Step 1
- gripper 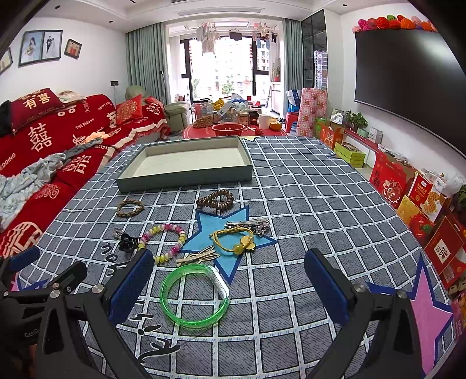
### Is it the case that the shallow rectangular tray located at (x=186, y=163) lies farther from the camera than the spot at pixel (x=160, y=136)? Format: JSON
{"result": false}

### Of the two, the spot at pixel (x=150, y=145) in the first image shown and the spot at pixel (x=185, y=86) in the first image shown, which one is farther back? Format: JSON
{"result": "spot at pixel (x=185, y=86) in the first image shown"}

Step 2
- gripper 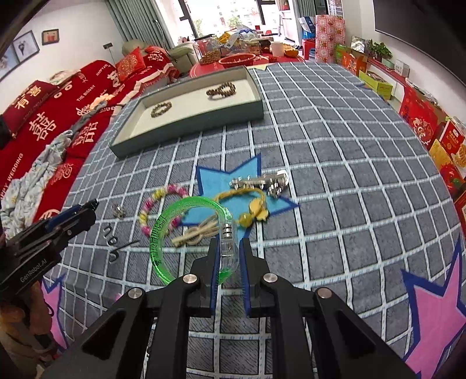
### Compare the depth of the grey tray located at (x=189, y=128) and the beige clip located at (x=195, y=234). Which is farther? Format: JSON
{"result": "grey tray"}

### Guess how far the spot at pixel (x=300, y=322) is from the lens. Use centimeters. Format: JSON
{"result_cm": 4.7}

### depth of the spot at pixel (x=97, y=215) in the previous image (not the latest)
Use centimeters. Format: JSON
{"result_cm": 28.7}

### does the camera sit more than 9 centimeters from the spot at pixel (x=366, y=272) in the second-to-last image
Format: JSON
{"result": true}

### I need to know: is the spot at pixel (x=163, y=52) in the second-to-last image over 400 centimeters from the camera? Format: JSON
{"result": false}

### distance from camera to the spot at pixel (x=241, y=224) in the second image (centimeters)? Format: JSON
{"result_cm": 17.1}

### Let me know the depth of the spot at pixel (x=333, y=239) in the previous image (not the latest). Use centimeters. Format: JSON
{"result_cm": 22.5}

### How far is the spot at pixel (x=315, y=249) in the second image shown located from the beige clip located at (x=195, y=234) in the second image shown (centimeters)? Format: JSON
{"result_cm": 12.0}

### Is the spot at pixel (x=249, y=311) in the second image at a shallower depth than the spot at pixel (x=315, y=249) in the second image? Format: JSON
{"result": true}

